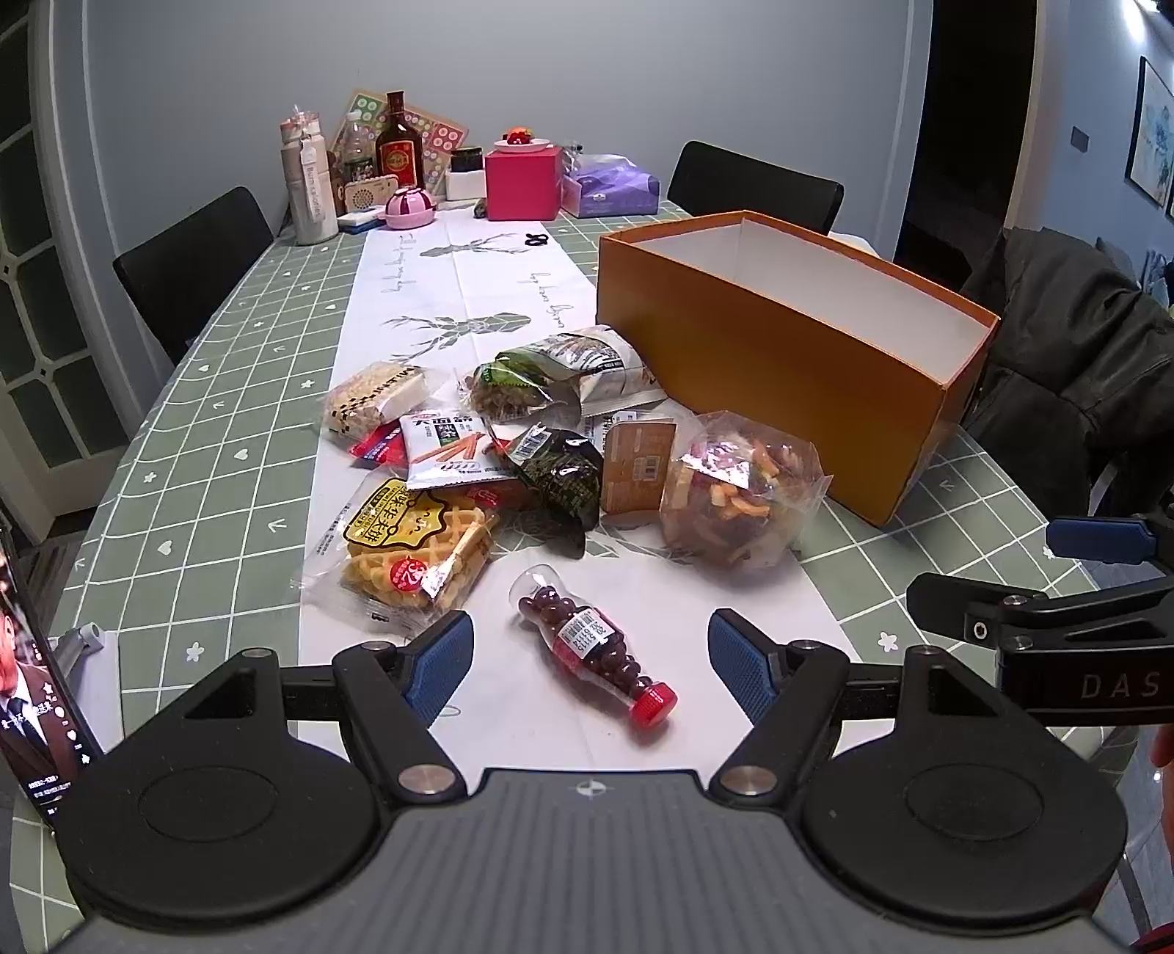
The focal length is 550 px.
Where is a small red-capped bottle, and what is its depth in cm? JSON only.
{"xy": [585, 641], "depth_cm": 24.4}
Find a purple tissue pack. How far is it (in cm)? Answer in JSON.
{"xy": [596, 183], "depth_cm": 82.8}
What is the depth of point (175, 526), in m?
0.32
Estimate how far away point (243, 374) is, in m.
0.48
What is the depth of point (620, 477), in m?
0.32
